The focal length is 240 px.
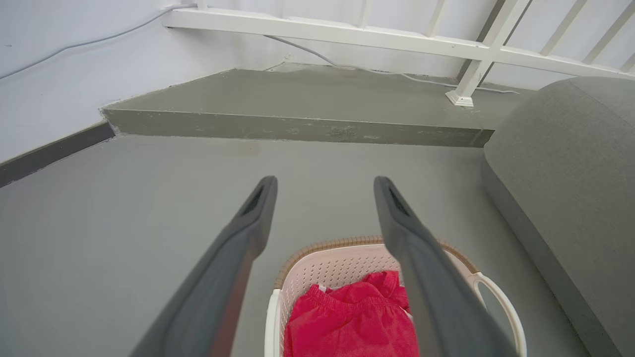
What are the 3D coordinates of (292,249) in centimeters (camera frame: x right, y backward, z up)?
(-4.6, -46.4, -15.1)

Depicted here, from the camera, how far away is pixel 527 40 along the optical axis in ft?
2.566

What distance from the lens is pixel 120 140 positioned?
592 mm

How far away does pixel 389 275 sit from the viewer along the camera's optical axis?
38.8 cm

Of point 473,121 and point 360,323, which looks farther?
point 473,121

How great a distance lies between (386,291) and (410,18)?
0.699 metres

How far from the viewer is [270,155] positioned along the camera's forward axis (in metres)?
0.621

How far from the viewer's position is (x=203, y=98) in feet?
2.071

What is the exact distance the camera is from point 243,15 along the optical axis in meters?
0.561

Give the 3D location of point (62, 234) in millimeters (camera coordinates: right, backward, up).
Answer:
(-471, -422, -119)

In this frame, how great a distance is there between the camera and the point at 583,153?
14.42 inches

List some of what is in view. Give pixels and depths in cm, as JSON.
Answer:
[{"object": "low step", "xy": [297, 127], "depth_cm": 64.1}, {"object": "white railing", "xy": [348, 37], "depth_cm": 60.9}]

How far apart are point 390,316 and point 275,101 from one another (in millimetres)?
556

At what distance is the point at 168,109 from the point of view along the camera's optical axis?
57.9 centimetres

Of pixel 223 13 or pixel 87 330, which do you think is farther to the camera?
pixel 223 13

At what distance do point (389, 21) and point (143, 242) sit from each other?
793 mm

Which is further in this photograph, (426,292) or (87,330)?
(87,330)

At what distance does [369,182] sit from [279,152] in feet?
0.800
